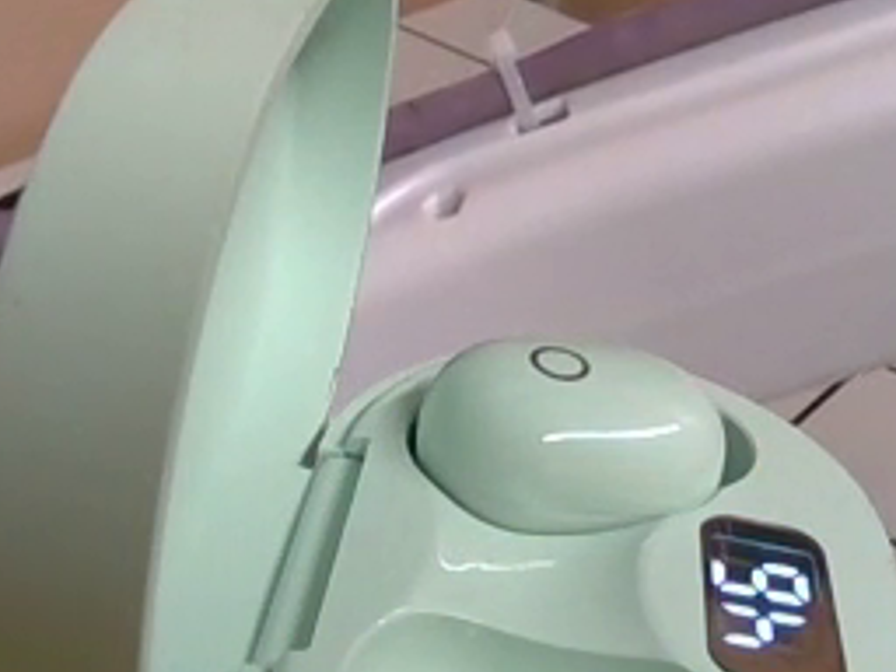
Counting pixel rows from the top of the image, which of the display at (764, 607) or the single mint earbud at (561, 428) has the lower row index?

the single mint earbud

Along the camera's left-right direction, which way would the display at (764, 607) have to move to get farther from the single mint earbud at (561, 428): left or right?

right

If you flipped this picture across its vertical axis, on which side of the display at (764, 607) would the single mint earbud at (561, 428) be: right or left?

right

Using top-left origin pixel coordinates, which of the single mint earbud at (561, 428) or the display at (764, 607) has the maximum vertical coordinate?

the display

